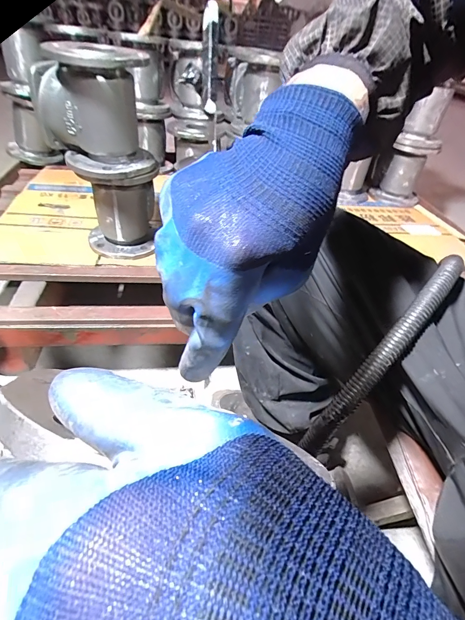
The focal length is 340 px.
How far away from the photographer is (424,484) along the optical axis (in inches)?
13.61

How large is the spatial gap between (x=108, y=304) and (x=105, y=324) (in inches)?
8.57

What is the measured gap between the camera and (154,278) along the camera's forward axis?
79.0 centimetres

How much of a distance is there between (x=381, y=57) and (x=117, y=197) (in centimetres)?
63.6

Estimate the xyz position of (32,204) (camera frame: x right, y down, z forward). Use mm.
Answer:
(-556, -295, 939)

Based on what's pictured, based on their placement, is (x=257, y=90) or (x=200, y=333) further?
(x=257, y=90)

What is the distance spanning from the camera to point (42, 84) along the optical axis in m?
0.605

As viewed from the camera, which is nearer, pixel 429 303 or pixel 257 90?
pixel 429 303

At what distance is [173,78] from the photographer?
1.102 metres

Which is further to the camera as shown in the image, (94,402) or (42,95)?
(42,95)

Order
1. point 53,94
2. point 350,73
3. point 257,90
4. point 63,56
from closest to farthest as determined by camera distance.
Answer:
1. point 350,73
2. point 63,56
3. point 53,94
4. point 257,90

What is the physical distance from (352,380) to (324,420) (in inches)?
1.80

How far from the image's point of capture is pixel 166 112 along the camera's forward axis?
3.932 feet

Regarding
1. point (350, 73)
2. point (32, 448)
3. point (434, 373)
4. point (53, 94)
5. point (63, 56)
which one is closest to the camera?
point (32, 448)

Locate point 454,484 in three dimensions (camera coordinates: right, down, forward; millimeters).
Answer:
(183, 144, 279)

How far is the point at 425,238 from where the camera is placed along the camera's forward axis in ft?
3.417

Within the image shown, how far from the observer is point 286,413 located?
496 mm

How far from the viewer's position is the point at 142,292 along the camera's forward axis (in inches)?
35.30

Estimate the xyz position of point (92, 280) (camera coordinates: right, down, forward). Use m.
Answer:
(-0.319, -0.067, 0.768)

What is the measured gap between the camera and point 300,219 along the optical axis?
0.545 feet

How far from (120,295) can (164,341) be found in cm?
32.7

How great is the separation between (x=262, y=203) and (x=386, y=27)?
0.468ft

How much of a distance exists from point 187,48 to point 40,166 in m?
0.616
